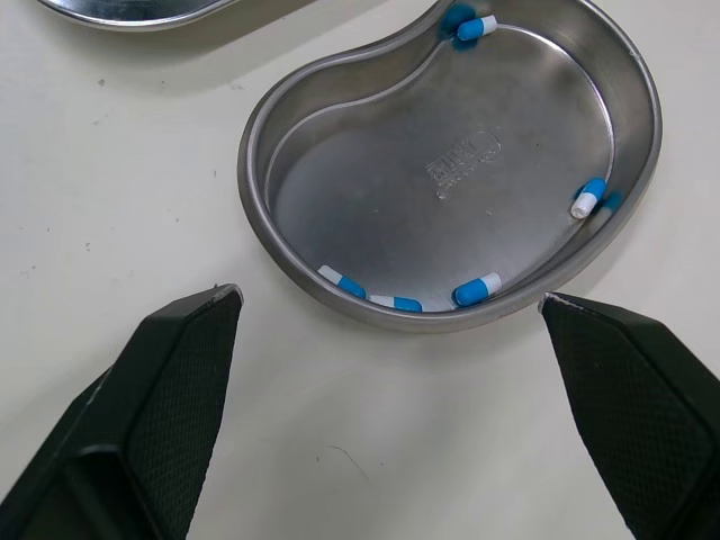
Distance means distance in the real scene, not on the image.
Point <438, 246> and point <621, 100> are 10.4 centimeters apart.
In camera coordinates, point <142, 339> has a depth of 6.7 centimeters.
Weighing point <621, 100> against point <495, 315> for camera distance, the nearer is point <495, 315>.
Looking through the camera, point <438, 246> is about 16.4 centimeters away.
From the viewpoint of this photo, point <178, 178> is 16.5 centimeters away.
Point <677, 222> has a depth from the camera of 18.3 centimeters.
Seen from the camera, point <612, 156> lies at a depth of 18.2 centimeters.
